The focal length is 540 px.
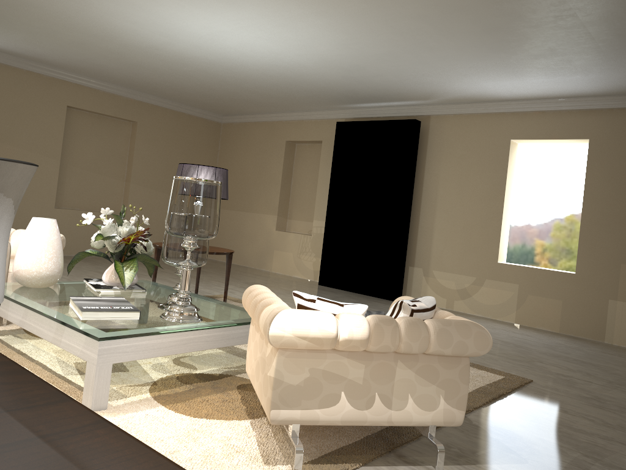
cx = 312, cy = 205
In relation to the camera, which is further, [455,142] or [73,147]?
[73,147]

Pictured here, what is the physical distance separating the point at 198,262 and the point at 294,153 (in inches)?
215

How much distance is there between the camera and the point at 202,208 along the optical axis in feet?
8.32

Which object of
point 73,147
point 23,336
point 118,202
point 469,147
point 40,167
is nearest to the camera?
point 23,336

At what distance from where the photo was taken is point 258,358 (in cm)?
212

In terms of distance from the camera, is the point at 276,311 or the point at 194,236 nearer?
the point at 276,311

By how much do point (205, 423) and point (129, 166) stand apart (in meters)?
6.24

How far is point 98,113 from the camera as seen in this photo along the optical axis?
7387mm

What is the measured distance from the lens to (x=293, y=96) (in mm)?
6879

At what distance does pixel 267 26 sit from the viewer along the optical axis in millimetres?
4391

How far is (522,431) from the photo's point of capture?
2.50 m

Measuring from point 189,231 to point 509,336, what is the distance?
351 cm

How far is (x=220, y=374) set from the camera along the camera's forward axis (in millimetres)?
2799

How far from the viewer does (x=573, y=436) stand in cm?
251

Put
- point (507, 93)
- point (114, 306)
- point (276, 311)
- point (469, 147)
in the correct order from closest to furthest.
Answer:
point (276, 311), point (114, 306), point (507, 93), point (469, 147)

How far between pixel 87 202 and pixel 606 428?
6.70 meters

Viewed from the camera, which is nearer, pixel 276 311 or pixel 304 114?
pixel 276 311

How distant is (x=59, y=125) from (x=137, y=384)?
212 inches

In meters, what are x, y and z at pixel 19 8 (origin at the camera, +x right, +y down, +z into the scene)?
(-2.54, -1.70, 4.68)

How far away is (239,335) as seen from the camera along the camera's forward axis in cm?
270

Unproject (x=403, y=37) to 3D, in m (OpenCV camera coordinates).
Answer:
(0.72, -1.33, 4.30)

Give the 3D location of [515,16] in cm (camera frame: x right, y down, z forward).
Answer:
(137, -127, 365)

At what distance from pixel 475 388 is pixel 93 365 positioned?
2.04 meters
